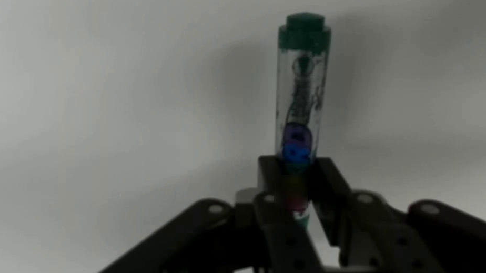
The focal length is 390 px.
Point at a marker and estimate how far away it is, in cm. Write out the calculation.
Location: (303, 78)
Edges: (276, 117), (320, 120)
Span in pixels = √((320 − 276)² + (120 − 117)²) = 44 px
Actual span ≈ 1.8 cm
Distance = focal length × actual span ÷ span in pixels = 390 × 1.8 ÷ 44 = 16.0 cm
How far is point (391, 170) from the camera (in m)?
0.200
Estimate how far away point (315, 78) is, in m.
0.146
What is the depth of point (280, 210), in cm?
12.2
